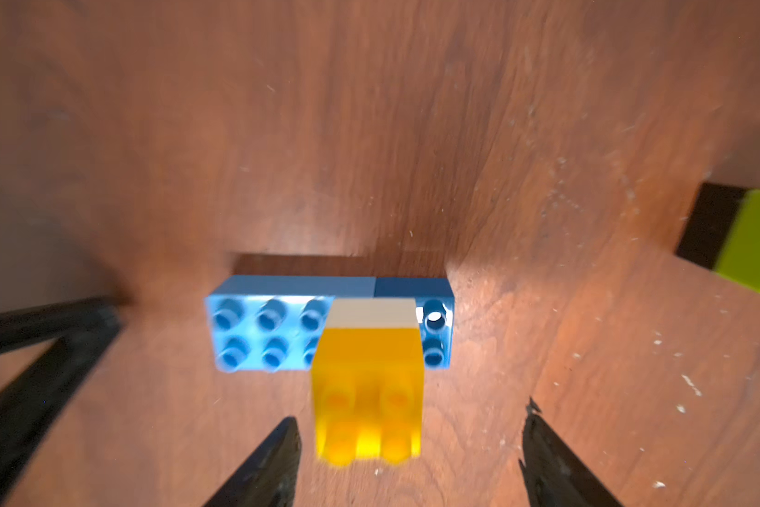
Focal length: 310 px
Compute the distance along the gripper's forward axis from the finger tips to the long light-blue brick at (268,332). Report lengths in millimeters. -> 32 millimeters.
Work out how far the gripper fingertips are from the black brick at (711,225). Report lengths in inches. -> 5.5 inches.
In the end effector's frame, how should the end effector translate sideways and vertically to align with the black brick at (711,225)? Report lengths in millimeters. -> 119 millimeters right, then 43 millimeters up.
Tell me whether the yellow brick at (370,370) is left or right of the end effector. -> Left.
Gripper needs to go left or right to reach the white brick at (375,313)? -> Left.
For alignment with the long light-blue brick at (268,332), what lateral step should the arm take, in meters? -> 0.059 meters left.
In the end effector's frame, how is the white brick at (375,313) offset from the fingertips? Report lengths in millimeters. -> 17 millimeters left, then 23 millimeters up, then 29 millimeters forward.
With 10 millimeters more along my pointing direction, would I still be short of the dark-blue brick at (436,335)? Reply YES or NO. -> YES.
